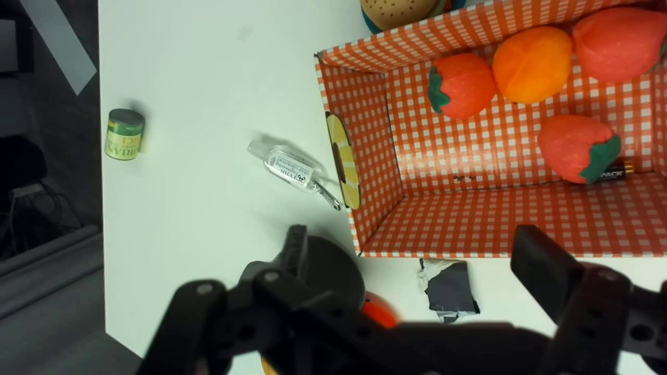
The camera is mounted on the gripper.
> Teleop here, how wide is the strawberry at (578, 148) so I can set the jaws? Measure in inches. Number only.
2.3
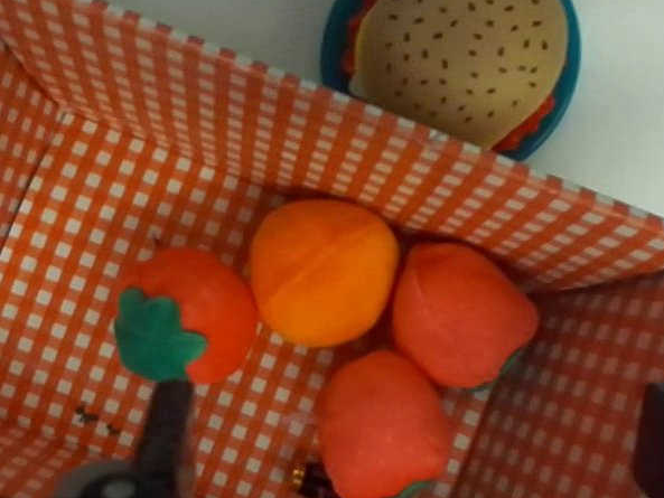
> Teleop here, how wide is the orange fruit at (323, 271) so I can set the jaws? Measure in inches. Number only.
2.2
